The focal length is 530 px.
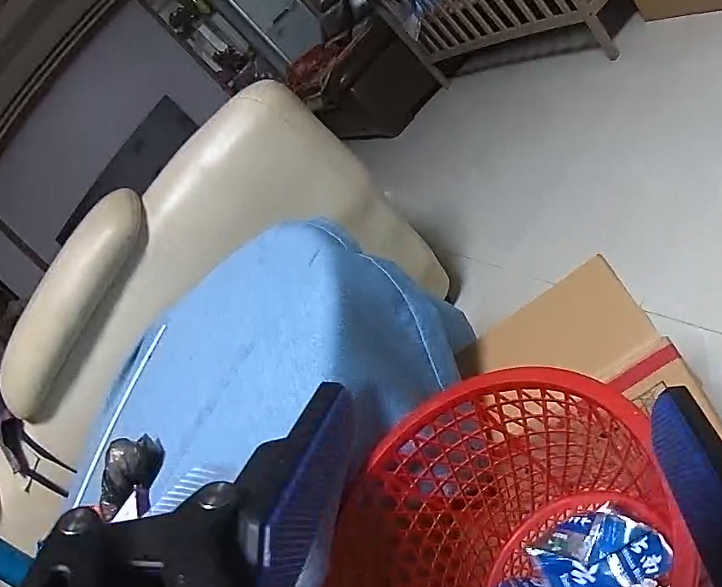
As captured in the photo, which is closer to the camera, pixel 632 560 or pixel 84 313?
pixel 632 560

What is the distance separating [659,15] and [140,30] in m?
4.403

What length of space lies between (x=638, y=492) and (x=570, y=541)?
0.198 feet

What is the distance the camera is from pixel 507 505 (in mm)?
367

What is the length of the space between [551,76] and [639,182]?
924 mm

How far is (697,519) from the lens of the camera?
7.5 centimetres

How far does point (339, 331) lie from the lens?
401mm

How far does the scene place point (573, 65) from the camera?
1765mm

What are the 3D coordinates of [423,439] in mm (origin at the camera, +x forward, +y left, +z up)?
(345, -39, -99)

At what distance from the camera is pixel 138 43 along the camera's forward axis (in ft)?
13.733

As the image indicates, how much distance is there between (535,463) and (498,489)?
3.8cm

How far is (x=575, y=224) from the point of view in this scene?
122.0 cm

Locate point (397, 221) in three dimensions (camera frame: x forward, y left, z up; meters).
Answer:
(1.201, -0.082, 0.166)

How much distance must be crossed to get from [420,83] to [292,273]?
2.428 meters

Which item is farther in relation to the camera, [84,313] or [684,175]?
[684,175]

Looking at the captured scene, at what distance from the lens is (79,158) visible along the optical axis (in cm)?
423.5

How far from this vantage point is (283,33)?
4290mm

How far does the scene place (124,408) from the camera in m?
0.842

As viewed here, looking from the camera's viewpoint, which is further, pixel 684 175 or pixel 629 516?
pixel 684 175

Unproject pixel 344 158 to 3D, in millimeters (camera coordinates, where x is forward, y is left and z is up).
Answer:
(1083, 41, 279)

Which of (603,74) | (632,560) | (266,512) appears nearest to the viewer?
(266,512)

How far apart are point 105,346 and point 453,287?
3.074ft

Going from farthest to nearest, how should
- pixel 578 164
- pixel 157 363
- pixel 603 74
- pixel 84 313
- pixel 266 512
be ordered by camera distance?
pixel 603 74, pixel 578 164, pixel 84 313, pixel 157 363, pixel 266 512
